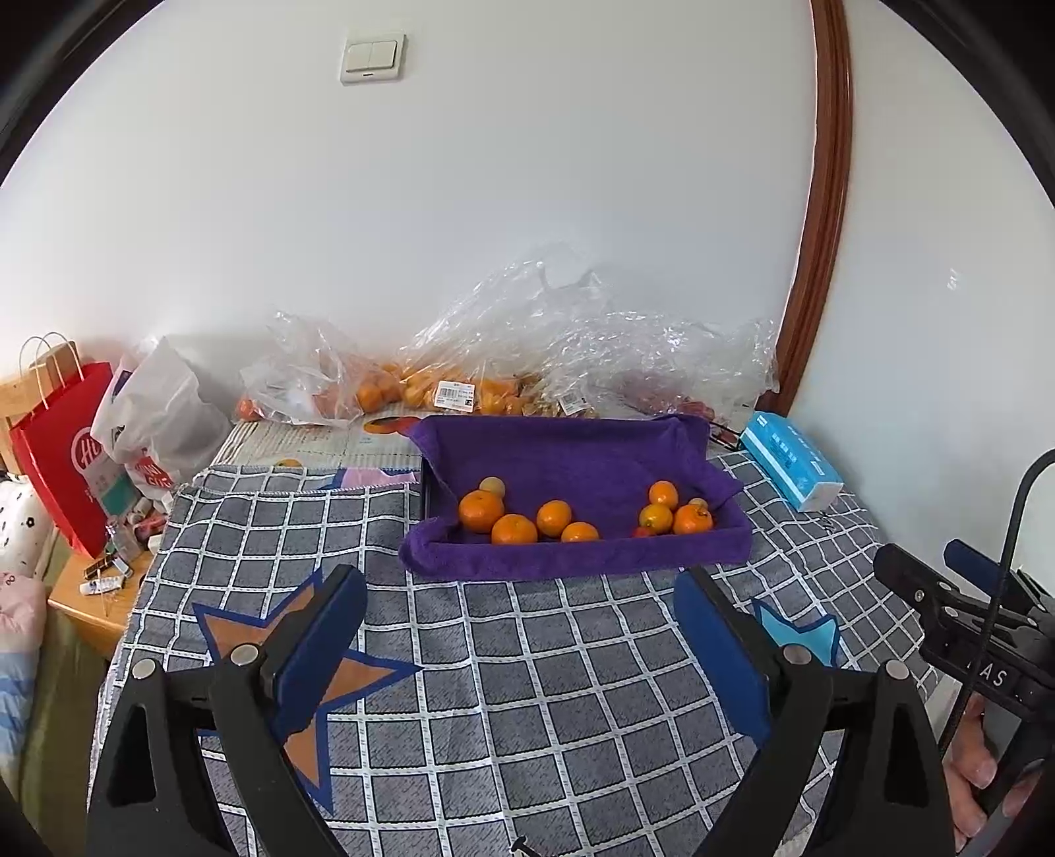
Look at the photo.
Q1. Is the orange at pixel (481,507) less than 70 mm wide?
A) No
B) Yes
A1. B) Yes

Q2. camera frame: the location of the orange at pixel (481,507) relative to the purple towel at pixel (602,465), as left/right, up/down, forward/back distances?
A) right: 132 mm, up: 35 mm, back: 120 mm
B) right: 132 mm, down: 35 mm, back: 120 mm
C) left: 132 mm, up: 35 mm, back: 120 mm
D) left: 132 mm, down: 35 mm, back: 120 mm
A2. D) left: 132 mm, down: 35 mm, back: 120 mm

